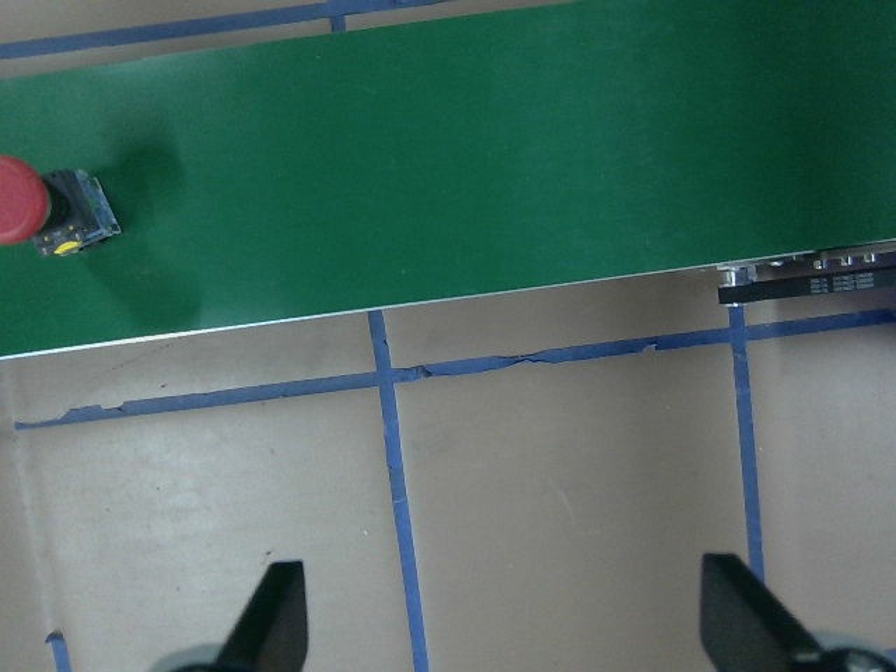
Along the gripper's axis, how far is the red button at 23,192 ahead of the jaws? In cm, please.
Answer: About 15.4 centimetres
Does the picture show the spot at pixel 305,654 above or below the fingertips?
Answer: Below
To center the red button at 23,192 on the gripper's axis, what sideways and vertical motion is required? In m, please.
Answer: 0.212 metres to the left / 0.108 metres up
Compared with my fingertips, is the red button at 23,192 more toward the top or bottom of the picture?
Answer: Top
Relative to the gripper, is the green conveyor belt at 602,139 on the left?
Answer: No
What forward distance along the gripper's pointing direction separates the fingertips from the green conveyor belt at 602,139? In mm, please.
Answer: About 208 millimetres
